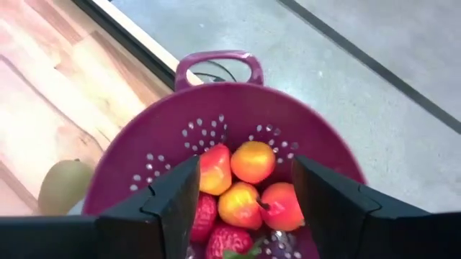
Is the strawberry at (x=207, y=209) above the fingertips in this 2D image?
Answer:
no
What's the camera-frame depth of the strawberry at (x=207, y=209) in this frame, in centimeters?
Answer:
15.5 centimetres
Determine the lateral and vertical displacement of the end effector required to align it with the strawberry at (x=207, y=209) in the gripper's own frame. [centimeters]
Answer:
left by 2.5 centimetres; down by 4.9 centimetres
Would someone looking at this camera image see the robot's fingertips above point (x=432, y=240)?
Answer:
yes
